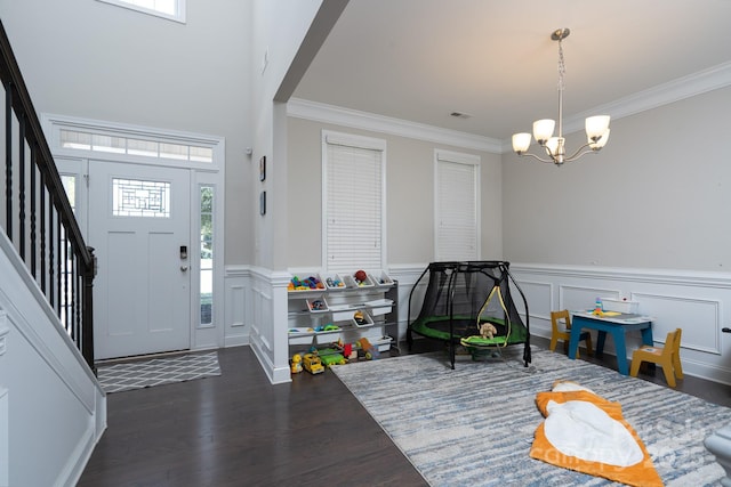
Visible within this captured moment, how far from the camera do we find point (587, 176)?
399 centimetres

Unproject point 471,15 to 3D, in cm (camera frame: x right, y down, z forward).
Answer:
(71, -153, 231)

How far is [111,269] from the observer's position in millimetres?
3496

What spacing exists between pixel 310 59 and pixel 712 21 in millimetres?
2763

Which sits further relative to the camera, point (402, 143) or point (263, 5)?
point (402, 143)

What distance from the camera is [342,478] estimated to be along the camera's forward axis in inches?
68.8

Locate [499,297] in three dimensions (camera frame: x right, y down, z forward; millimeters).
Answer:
(1376, 551, 3535)

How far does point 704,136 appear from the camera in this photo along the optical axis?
3.11 meters

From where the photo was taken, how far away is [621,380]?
297cm

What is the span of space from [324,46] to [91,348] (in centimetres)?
264

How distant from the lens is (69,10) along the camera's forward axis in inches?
132

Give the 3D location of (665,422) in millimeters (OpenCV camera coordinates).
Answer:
(1962, 1174, 2256)

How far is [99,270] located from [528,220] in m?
5.07

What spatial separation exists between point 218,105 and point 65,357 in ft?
10.4

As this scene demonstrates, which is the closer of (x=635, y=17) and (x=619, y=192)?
(x=635, y=17)

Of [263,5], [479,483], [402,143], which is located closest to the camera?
[479,483]

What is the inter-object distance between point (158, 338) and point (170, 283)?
594 mm

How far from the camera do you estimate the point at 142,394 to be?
2.72 metres

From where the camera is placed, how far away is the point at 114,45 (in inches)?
139

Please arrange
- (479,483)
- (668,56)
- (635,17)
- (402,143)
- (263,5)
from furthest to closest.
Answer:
(402,143) > (263,5) > (668,56) > (635,17) > (479,483)

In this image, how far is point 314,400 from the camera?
2.62 meters

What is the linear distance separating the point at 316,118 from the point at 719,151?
12.4 ft

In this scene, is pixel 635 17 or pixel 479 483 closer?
pixel 479 483
